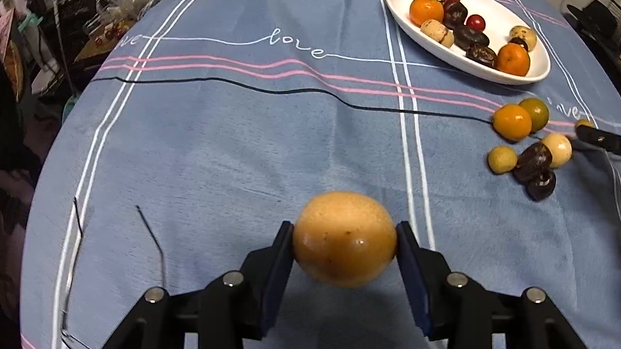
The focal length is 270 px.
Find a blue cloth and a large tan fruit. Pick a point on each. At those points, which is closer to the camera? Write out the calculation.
Blue cloth: pixel (237, 142), depth ≈ 21.1 cm
Large tan fruit: pixel (344, 238), depth ≈ 10.4 cm
Comparison: 10.4 < 21.1
Closer: large tan fruit
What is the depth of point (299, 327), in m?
0.147
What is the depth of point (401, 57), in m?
0.293
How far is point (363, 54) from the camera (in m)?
0.288
